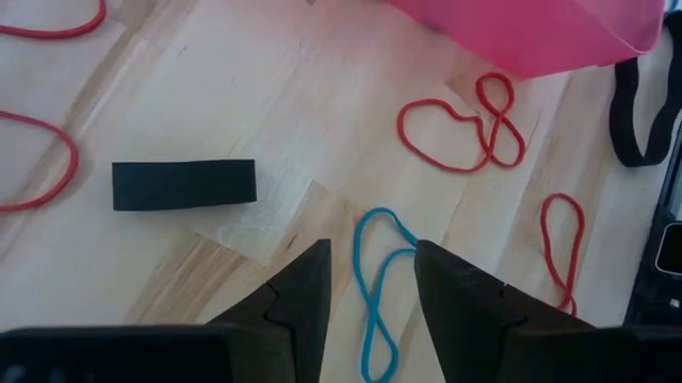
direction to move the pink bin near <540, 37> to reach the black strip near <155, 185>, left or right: left
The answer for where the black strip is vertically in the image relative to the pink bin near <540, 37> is down.
